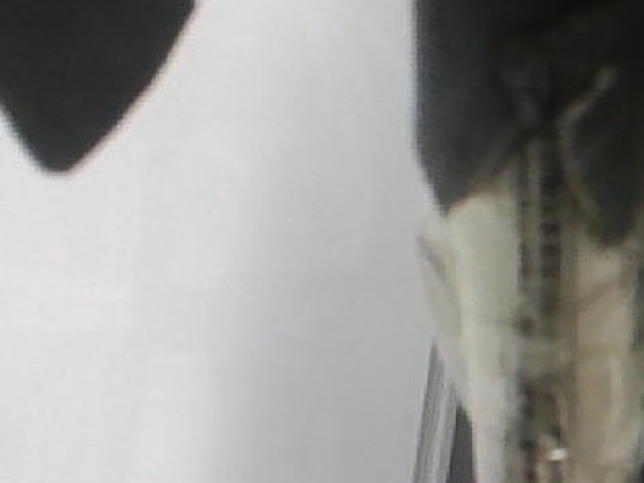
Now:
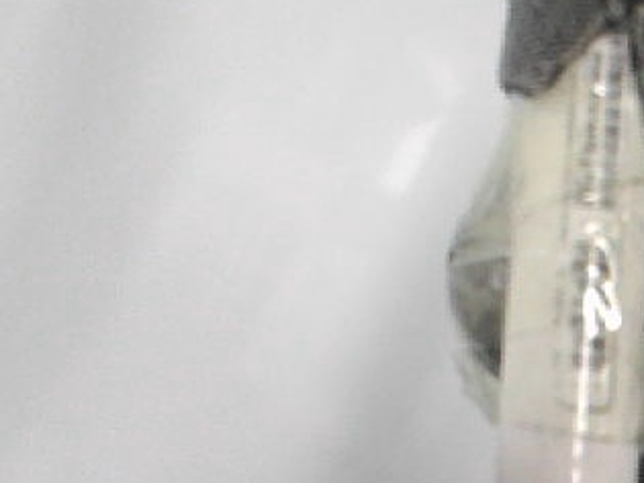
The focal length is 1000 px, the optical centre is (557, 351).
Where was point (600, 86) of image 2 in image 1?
moved
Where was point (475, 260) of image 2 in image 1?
moved
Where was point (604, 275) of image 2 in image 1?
moved
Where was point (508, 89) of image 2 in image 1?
moved
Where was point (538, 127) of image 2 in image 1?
moved
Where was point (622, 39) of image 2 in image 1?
moved
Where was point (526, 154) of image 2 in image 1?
moved
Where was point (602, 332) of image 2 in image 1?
moved
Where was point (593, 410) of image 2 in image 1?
moved
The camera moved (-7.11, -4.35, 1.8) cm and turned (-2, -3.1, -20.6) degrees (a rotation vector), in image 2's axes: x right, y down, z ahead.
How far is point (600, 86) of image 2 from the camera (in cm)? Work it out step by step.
Match in image 1: it moved, so can't triangulate
Estimated depth ≈ 10.5 cm
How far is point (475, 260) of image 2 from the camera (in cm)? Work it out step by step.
Match in image 1: it moved, so can't triangulate
Estimated depth ≈ 11.5 cm
